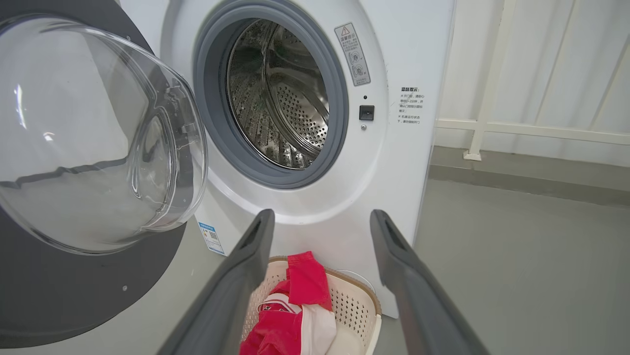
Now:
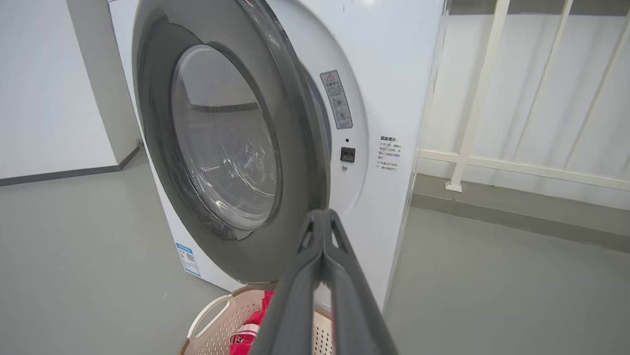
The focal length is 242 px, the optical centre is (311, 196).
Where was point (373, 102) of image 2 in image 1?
[392, 51]
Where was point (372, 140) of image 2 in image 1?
[392, 93]
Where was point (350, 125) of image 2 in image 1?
[368, 80]
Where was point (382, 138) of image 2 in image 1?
[403, 89]
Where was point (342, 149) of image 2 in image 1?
[361, 107]
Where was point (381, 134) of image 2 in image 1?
[402, 85]
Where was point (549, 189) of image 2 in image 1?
[574, 153]
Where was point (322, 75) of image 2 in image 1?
[336, 29]
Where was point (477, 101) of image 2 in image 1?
[495, 63]
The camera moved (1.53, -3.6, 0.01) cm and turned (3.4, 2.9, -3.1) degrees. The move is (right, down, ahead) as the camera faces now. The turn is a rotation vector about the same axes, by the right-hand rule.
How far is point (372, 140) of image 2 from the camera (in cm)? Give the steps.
Match in image 1: (392, 93)
Lens distortion: small
Without the rotation = (392, 93) rotated by (-3.4, -2.9, 3.1) degrees = (382, 115)
Shift in y = 115 - 140 = -25 px
Pixels from centre = 115 - 196 = -81 px
Depth = (focal length * move down - pixels from centre * move ahead) / shift = (242 * (-3.6) - (-81) * 0.01) / (-25) = (-871.2 - (-0.81)) / (-25) = -870.39 / (-25) = 34.8 cm
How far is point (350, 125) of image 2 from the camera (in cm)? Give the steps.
Match in image 1: (368, 80)
Lens distortion: small
Without the rotation = (368, 80) rotated by (-3.4, -2.9, 3.1) degrees = (359, 101)
Shift in y = 101 - 125 = -24 px
Pixels from centre = 101 - 196 = -95 px
Depth = (focal length * move down - pixels from centre * move ahead) / shift = (242 * (-3.6) - (-95) * 0.01) / (-24) = (-871.2 - (-0.95)) / (-24) = -870.25 / (-24) = 36.3 cm
